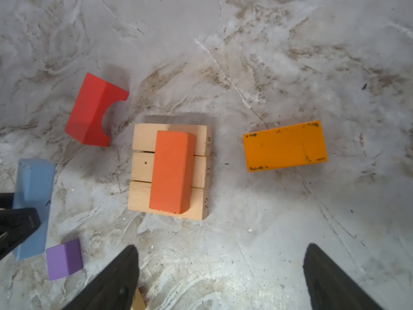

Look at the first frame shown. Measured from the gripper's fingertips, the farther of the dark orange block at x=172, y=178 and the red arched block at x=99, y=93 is the red arched block.
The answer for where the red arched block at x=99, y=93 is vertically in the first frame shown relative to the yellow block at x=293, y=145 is up.
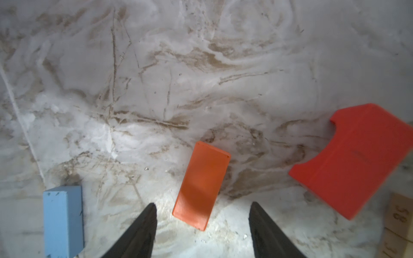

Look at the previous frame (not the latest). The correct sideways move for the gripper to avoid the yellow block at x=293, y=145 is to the left.
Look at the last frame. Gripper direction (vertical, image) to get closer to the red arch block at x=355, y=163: up.
